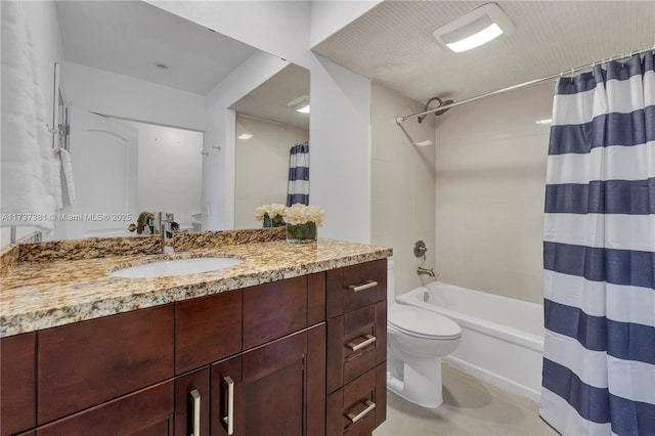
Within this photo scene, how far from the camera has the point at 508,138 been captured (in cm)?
238

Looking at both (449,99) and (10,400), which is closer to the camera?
(10,400)

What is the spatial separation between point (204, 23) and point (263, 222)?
38.9 inches

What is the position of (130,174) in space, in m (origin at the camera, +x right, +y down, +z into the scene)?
(-0.79, -0.17, 1.13)

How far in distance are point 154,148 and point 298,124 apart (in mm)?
804

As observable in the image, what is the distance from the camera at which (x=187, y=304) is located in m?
0.66

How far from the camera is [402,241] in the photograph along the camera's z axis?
7.95 ft

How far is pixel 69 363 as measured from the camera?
1.69 feet

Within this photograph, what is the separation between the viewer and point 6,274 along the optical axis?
756 millimetres

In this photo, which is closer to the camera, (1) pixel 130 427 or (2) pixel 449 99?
(1) pixel 130 427

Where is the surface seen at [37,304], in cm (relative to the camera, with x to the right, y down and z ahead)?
(-54, 16, 52)

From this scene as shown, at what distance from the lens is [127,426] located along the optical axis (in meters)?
0.58

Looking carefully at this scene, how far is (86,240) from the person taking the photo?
102 centimetres

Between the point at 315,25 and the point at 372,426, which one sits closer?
the point at 372,426

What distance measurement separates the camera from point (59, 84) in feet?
3.27

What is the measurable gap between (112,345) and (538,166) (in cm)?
276

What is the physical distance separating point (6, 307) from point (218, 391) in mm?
454

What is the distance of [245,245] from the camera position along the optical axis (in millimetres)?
1396

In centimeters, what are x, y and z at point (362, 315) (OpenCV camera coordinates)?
(14, 38, 110)

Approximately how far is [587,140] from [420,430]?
5.70 ft

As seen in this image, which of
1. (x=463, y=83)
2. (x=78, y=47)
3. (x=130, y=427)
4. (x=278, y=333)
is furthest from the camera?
(x=463, y=83)

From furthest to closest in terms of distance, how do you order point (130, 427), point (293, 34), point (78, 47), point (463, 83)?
1. point (463, 83)
2. point (293, 34)
3. point (78, 47)
4. point (130, 427)

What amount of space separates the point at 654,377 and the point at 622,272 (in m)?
0.44
